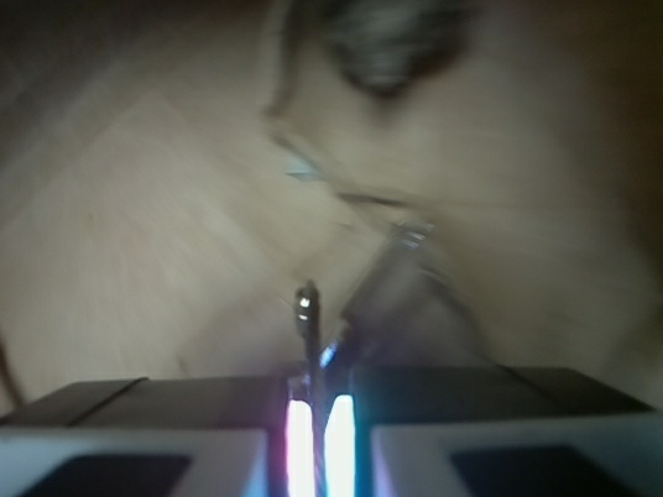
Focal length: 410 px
How long would a straight line from the spot at (x=599, y=214) to the silver keys @ (x=390, y=261) be? The 3D distance between the spot at (x=599, y=214) and the silver keys @ (x=390, y=261) comes to 6.1 centimetres.
What is the distance between the camera and the silver keys @ (x=390, y=261)? Seen from the camera, the silver keys @ (x=390, y=261) lies at a depth of 11.1 centimetres.
Find the real distance, not the image one, between the spot at (x=516, y=17) and the spot at (x=36, y=287). The spot at (x=516, y=17) and the spot at (x=36, y=287) are 14.8 centimetres apart.
How far from the spot at (x=269, y=183) is the spot at (x=556, y=225)? The direct distance between the spot at (x=556, y=225) and the spot at (x=269, y=183) works out to 8.0 centimetres.
Give the depth of the spot at (x=269, y=183) relative to the camera. Measured from the camera, the spot at (x=269, y=183) is 11.0 centimetres away.
At what distance from the camera does the spot at (x=476, y=108) appear? From the lens, the spot at (x=476, y=108) is about 11.6 centimetres away.
